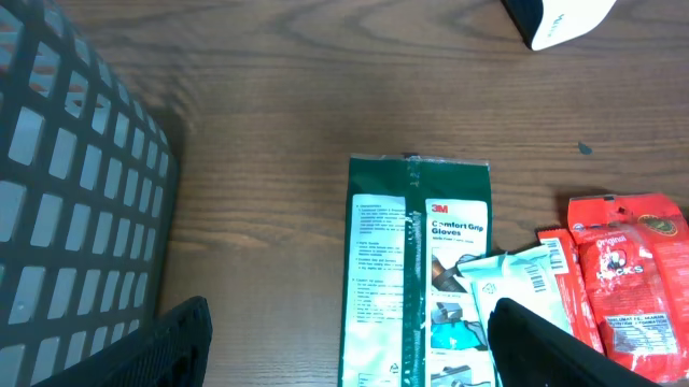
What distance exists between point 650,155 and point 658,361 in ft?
0.655

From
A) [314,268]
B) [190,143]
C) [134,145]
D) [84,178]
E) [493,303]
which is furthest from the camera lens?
[190,143]

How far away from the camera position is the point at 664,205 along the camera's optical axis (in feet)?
1.064

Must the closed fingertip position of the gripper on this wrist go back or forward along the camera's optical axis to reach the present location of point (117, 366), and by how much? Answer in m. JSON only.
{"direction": "back", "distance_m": 0.033}

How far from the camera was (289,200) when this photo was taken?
1.136 ft

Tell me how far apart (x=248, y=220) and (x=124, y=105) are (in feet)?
0.476

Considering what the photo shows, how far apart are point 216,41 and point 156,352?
39.9 centimetres

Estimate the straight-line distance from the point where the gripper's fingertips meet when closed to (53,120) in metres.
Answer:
0.185

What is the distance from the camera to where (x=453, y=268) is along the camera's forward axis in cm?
31.2

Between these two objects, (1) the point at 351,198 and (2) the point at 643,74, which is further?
(2) the point at 643,74

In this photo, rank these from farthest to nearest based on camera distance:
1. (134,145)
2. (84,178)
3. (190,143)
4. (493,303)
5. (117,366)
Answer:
(190,143), (493,303), (134,145), (84,178), (117,366)

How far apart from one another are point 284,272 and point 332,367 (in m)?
0.094

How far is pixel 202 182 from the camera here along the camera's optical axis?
353 mm

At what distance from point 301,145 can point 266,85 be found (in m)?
0.082

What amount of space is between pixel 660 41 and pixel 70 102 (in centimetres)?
55.1

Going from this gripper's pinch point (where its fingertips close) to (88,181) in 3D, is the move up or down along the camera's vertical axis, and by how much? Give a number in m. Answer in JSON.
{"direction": "up", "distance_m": 0.041}

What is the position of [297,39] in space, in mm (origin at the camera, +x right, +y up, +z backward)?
(-56, 176, -395)

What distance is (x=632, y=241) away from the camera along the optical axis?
0.974 feet

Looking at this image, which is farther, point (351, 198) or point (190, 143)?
point (190, 143)

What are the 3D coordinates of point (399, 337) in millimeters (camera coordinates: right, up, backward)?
(46, -125, -303)

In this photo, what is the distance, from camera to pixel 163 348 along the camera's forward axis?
0.077m

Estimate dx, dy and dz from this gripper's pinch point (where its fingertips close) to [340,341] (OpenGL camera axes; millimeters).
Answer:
(-5, -98, -216)

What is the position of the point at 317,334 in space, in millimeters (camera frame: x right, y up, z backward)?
(-27, -127, -314)

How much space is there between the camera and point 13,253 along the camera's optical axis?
155 mm

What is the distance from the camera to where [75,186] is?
19.5 centimetres

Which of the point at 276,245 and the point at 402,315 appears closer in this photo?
the point at 402,315

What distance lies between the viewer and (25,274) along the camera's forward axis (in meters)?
0.162
